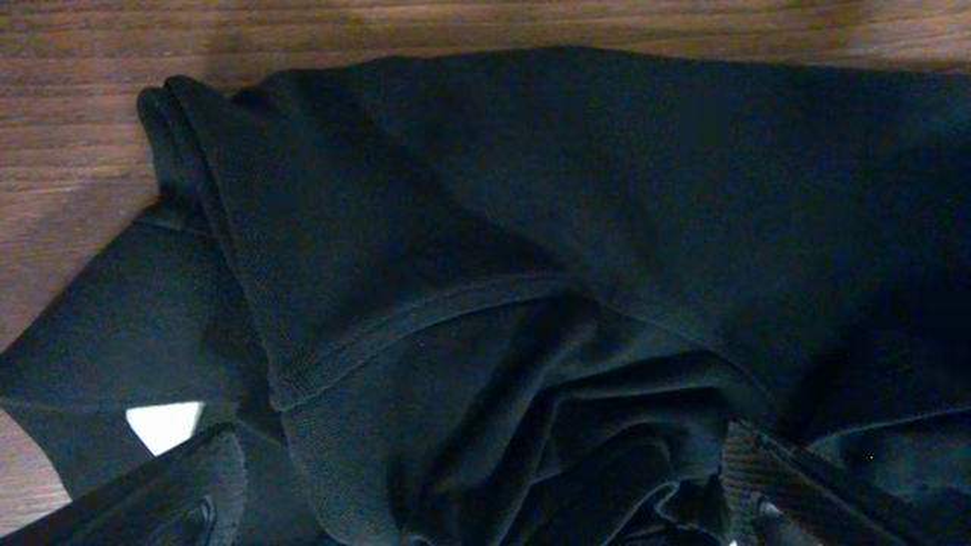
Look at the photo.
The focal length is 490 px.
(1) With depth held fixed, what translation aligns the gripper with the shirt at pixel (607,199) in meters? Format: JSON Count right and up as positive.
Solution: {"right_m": 0.037, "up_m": 0.027}
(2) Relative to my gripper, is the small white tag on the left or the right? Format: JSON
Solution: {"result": "left"}
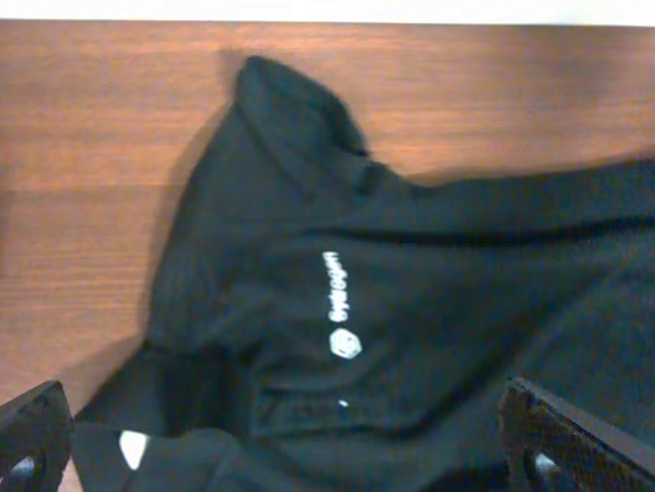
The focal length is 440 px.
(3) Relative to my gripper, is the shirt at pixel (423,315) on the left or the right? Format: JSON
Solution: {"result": "right"}
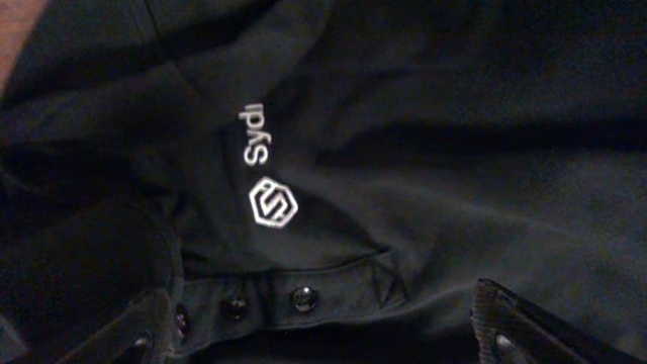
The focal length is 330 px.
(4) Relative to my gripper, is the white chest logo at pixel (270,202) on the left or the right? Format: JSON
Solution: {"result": "left"}
